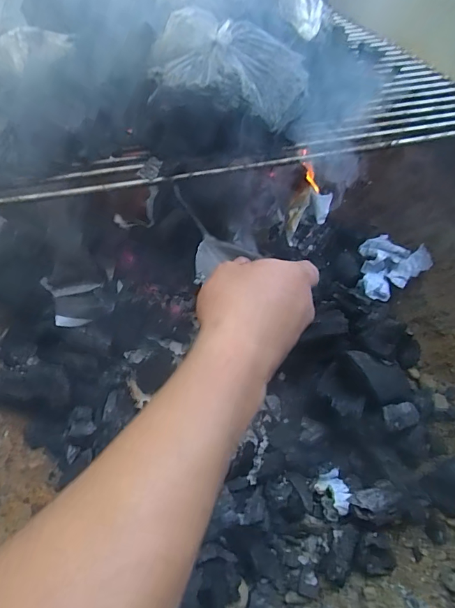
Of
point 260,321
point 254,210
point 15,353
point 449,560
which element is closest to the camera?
point 260,321

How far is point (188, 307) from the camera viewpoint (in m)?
0.482

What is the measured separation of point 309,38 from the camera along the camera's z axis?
1.272 feet

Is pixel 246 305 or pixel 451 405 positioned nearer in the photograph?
pixel 246 305

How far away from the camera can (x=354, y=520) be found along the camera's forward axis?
1.200 feet

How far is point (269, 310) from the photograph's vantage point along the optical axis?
254mm

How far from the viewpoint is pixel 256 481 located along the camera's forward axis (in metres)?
0.393

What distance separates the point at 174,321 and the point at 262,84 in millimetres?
258

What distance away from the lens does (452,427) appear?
413mm

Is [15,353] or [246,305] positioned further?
[15,353]

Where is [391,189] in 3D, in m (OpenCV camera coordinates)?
(0.218, -0.152, 0.545)

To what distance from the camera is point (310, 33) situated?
38.5 centimetres

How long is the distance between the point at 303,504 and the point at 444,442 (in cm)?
15.7

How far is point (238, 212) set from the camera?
0.467 m

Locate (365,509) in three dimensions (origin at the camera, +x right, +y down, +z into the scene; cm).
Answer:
(11.8, 17.7, 35.1)

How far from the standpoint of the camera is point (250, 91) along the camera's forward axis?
0.331m

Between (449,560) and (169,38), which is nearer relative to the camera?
(169,38)

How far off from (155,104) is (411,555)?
17.43 inches

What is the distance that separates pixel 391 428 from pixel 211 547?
0.186 metres

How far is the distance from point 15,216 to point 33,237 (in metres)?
0.027

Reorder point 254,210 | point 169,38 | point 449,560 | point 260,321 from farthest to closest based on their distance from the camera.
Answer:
point 254,210 → point 449,560 → point 169,38 → point 260,321

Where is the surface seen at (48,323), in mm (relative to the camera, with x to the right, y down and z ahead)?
(-186, 21, 424)

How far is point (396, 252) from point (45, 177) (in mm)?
384
